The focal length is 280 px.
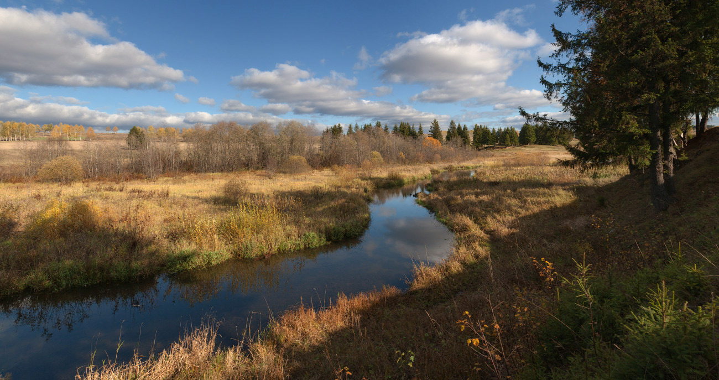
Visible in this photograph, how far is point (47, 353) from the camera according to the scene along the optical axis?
6.37m

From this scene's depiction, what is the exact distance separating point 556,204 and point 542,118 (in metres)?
5.73

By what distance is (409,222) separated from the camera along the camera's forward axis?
1791 cm

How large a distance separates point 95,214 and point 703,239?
1914 centimetres

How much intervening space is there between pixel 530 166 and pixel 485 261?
30.2 m

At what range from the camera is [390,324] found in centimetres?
622

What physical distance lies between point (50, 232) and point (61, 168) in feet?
78.6

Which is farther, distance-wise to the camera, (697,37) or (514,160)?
(514,160)

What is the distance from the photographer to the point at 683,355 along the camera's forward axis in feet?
6.32

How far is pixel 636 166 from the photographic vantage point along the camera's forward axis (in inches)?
518

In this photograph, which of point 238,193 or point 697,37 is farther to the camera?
point 238,193

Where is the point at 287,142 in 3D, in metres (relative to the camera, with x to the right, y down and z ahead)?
(-13.36, -8.87, 51.91)

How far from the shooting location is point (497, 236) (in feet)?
38.9

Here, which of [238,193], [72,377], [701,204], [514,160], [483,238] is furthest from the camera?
[514,160]

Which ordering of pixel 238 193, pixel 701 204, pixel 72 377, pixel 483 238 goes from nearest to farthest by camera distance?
pixel 72 377 → pixel 701 204 → pixel 483 238 → pixel 238 193

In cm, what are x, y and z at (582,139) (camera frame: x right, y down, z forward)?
(821, -188, 1027)

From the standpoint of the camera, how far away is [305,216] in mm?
15984

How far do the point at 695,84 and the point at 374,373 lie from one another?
11.5m

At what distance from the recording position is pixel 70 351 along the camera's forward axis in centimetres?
648

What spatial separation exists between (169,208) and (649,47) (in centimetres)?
2155

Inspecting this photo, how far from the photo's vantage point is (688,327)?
2.09m

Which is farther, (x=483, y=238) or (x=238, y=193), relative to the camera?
(x=238, y=193)

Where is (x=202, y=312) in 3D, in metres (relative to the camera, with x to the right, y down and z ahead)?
(-4.54, 3.53, 8.03)
